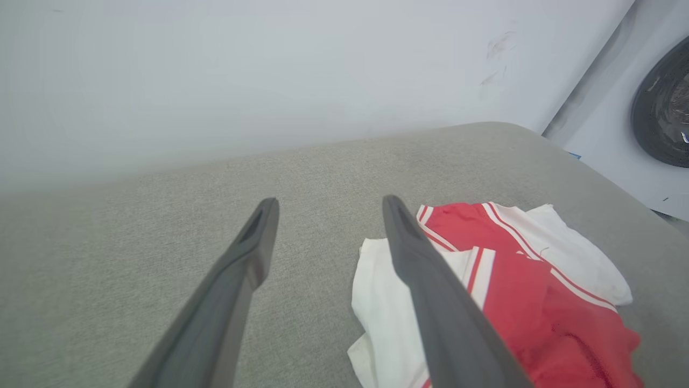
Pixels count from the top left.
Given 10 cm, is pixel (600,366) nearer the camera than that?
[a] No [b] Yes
a
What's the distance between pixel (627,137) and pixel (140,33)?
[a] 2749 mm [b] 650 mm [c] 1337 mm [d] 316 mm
c
